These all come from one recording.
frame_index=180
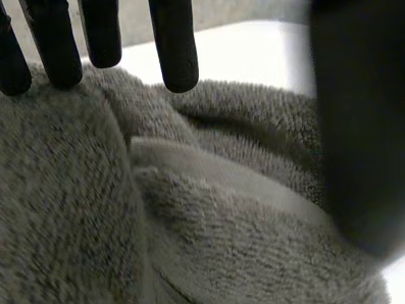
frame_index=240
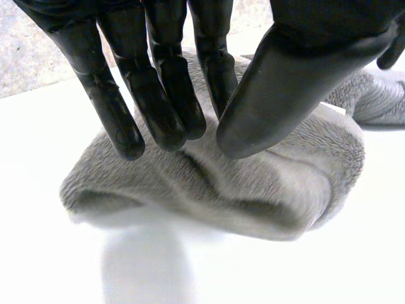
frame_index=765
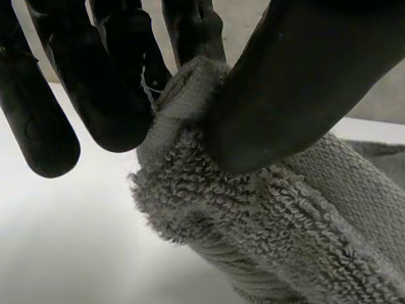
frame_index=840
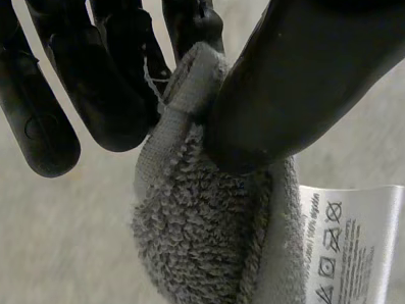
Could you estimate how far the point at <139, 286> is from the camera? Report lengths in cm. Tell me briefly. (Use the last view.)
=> I'd estimate 63.1 cm.
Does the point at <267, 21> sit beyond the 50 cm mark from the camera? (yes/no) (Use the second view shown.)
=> yes
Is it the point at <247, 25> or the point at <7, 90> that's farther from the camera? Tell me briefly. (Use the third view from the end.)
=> The more distant is the point at <247, 25>.
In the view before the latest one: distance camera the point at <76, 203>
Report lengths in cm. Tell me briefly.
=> Looks like 31.4 cm.
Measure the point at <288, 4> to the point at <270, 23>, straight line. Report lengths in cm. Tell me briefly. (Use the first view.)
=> approx 17.6 cm
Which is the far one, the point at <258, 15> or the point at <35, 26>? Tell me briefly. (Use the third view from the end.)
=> The point at <258, 15>, by depth.
